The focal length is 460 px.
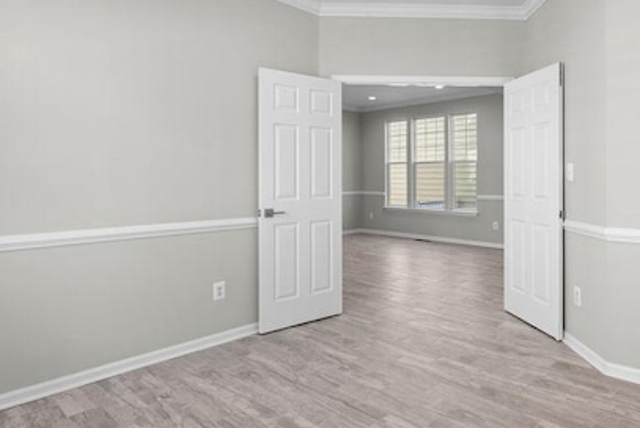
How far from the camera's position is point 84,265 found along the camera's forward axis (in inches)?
121

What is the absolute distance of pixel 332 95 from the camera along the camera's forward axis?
4.05 metres

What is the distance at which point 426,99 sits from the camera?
340 inches

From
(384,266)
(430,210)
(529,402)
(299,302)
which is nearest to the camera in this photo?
(529,402)

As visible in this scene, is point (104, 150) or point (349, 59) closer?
point (104, 150)

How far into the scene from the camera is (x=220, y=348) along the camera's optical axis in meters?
3.59

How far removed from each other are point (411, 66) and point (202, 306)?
2660mm

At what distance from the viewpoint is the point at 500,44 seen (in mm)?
3971

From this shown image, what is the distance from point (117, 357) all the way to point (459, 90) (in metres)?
6.71

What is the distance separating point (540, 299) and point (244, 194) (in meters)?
2.52

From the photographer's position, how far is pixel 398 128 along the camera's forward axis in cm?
937

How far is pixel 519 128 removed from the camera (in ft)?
12.4

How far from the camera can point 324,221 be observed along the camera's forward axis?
413cm

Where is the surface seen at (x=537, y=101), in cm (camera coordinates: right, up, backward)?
(177, 92, -350)

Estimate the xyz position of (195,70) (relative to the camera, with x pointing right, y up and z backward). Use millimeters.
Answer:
(-872, 1044, -3452)

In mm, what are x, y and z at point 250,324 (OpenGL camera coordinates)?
(-522, -875, -3850)

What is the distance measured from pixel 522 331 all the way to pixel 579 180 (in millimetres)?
1327

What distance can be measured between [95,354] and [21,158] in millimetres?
1250

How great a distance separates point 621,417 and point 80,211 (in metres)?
3.28

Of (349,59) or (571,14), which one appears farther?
(349,59)

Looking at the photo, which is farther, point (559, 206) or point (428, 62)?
point (428, 62)

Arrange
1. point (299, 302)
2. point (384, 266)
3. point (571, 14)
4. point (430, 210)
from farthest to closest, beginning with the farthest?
point (430, 210)
point (384, 266)
point (299, 302)
point (571, 14)

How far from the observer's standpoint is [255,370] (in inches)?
124
